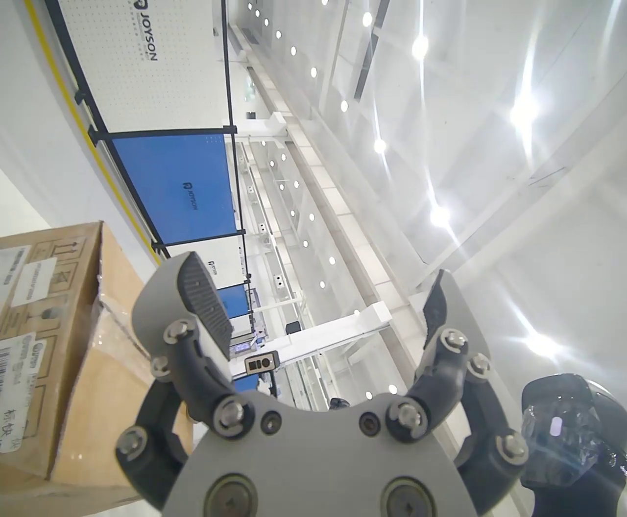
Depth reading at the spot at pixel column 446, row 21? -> About 3.62 m from the camera.
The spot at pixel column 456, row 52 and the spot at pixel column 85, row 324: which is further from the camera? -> The spot at pixel column 456, row 52 is deeper.
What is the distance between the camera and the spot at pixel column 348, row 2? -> It's 4.97 m away.
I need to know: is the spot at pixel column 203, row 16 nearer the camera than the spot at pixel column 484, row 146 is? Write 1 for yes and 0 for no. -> 1
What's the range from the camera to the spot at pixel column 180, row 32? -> 1.50 m from the camera.
